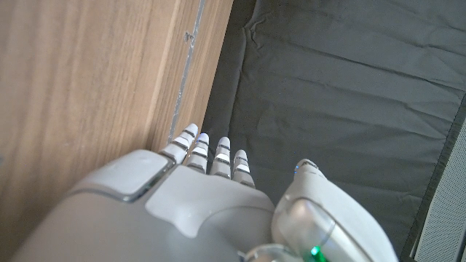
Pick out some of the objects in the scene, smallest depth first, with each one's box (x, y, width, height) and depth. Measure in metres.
1. wooden cabinet: [0, 0, 232, 261]; 0.105 m
2. dark grey fabric sheet: [202, 0, 264, 254]; 0.545 m

